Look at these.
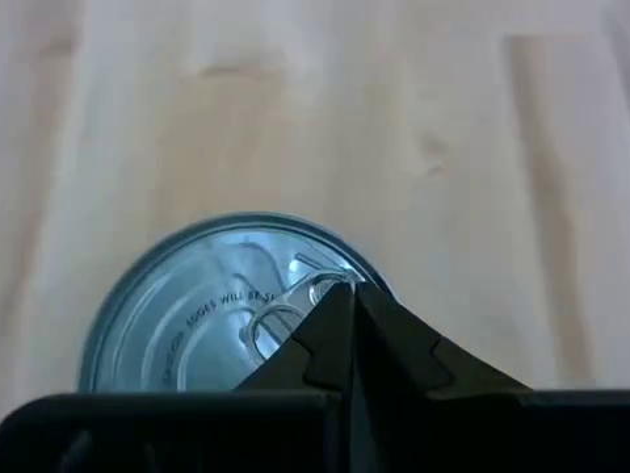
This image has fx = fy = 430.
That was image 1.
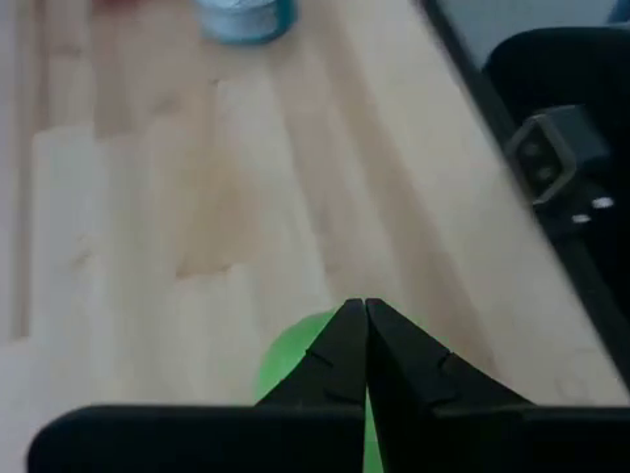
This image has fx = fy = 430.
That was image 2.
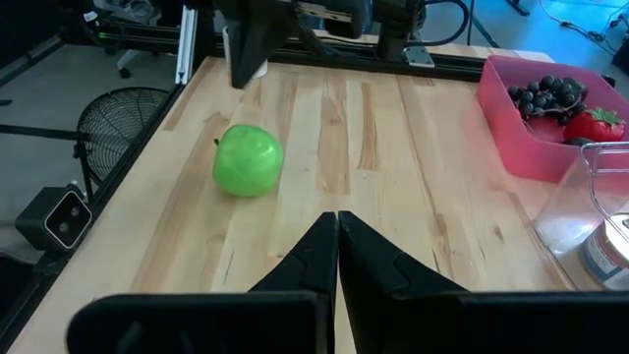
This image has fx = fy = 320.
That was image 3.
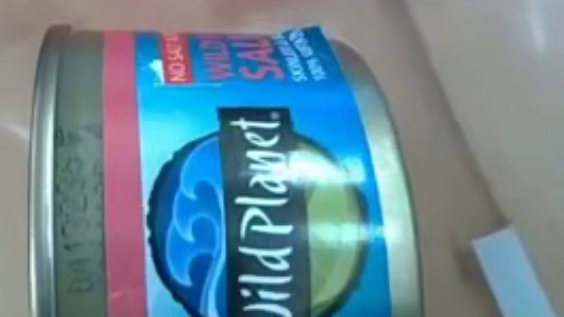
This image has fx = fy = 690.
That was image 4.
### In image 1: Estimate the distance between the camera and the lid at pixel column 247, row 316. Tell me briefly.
About 12.3 centimetres from the camera.

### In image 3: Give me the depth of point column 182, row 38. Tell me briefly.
Estimated at 54.6 centimetres.

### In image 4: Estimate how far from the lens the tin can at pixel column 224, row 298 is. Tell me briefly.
Roughly 7.5 centimetres from the viewpoint.

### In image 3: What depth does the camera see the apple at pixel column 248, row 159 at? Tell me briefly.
It's 33.3 centimetres away.

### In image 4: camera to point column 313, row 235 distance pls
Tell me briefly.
Point column 313, row 235 sits about 7.9 centimetres away.

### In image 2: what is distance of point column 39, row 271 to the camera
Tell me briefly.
About 26.8 centimetres.

